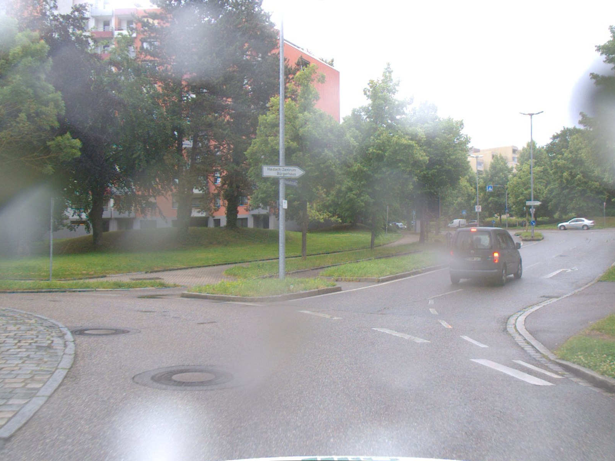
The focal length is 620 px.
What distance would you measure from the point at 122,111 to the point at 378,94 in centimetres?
1562

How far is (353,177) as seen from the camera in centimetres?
3986

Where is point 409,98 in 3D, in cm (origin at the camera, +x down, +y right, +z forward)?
(-825, 668, 4039)

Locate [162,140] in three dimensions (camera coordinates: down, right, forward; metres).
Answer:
(-5.53, -9.29, 39.90)

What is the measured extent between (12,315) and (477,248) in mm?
13704

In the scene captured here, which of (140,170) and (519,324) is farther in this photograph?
(140,170)

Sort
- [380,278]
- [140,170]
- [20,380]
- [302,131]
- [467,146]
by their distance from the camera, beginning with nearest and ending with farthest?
[20,380]
[380,278]
[302,131]
[140,170]
[467,146]

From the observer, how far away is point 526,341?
380 inches

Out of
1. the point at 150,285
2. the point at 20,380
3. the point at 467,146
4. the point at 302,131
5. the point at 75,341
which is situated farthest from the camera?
the point at 467,146

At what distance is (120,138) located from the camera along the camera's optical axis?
4048cm

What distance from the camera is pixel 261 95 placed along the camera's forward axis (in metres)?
47.3

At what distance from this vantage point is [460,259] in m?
19.9

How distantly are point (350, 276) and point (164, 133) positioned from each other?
21.8 metres

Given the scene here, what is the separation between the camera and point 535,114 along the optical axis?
52.6 m

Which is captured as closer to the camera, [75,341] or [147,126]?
[75,341]

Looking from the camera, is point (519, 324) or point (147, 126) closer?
point (519, 324)

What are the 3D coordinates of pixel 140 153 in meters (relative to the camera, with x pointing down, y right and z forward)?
(-4.60, -10.46, 39.08)

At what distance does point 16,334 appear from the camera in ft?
28.2

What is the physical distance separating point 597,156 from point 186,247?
2792cm

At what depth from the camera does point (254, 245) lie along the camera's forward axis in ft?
147

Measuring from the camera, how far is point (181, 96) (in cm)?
4292

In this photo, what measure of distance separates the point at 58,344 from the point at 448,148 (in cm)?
4179

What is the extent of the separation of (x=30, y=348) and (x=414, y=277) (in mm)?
16930
